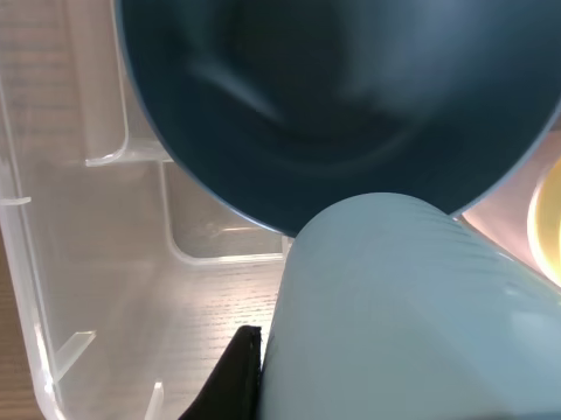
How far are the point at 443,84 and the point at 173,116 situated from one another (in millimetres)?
134

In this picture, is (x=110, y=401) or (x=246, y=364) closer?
(x=246, y=364)

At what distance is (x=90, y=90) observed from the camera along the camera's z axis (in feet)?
0.712

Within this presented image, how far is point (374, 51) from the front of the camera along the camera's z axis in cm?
19.9

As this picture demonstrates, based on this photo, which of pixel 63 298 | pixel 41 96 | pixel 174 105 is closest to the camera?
pixel 174 105

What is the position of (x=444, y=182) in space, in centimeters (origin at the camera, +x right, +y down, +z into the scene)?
(7.1, -1.2, 17.0)

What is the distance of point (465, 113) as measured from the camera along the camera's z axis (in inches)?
7.18

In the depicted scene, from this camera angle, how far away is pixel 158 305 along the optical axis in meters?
0.252

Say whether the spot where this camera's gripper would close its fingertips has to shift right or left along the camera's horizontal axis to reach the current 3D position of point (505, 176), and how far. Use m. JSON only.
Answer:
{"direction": "right", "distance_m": 0.095}

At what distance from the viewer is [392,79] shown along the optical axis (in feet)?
0.661

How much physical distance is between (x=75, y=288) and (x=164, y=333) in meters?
0.066

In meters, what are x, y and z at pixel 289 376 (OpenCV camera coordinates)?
(0.001, 0.030, 0.067)

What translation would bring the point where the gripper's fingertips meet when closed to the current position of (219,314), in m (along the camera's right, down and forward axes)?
(-0.036, 0.037, 0.162)

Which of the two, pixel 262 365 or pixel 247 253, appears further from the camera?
pixel 247 253

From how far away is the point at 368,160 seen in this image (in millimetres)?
199

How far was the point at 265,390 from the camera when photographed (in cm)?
6.4

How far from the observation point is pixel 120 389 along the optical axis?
264 mm

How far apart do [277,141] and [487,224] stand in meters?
0.120

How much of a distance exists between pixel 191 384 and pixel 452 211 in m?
0.214

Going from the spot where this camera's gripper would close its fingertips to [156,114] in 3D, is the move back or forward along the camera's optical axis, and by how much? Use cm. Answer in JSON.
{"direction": "forward", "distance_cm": 4.3}

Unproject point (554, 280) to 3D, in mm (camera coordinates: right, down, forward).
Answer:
(117, 30, 167)

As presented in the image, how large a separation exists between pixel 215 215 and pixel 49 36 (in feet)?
0.461

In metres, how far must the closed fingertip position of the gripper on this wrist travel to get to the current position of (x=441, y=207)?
0.104

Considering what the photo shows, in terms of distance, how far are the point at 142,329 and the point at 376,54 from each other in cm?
22.5

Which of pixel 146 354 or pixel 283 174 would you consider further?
pixel 146 354

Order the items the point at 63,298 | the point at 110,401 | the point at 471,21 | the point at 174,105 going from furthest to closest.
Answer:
1. the point at 110,401
2. the point at 63,298
3. the point at 471,21
4. the point at 174,105

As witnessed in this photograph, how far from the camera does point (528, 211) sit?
0.168m
